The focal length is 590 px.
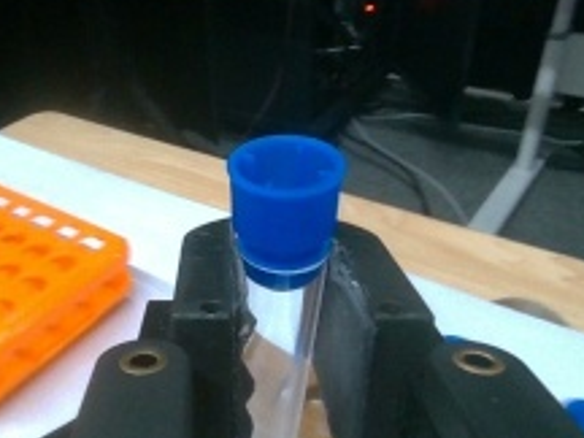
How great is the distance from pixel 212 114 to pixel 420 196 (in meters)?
0.610

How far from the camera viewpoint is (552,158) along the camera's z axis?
1.813m

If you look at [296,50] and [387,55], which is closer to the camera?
[296,50]

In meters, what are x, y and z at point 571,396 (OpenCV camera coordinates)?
(0.139, 0.089, 0.310)

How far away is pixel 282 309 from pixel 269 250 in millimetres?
11

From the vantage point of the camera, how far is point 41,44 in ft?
4.761

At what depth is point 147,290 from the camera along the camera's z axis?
37.2cm

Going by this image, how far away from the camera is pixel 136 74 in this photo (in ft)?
5.261

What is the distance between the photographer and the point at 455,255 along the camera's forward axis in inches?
17.26

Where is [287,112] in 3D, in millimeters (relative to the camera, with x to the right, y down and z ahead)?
(-16, -296, 1657)

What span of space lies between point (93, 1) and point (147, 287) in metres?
1.307

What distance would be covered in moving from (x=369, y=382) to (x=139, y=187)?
0.426 metres

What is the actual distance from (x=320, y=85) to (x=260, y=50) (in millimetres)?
285

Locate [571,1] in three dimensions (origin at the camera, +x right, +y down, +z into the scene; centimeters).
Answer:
(63.2, -49.7, 144.5)

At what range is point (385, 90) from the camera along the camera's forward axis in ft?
7.187

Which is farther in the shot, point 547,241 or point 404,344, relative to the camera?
point 547,241

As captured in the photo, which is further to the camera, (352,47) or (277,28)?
(352,47)

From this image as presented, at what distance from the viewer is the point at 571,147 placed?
1.852m

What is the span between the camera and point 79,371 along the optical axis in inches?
12.35

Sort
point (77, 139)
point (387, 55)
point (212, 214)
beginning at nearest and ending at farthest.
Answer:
point (212, 214) < point (77, 139) < point (387, 55)

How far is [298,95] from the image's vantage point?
5.348 feet

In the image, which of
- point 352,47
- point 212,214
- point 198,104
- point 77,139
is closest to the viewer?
point 212,214

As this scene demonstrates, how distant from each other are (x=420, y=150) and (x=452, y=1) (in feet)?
1.452
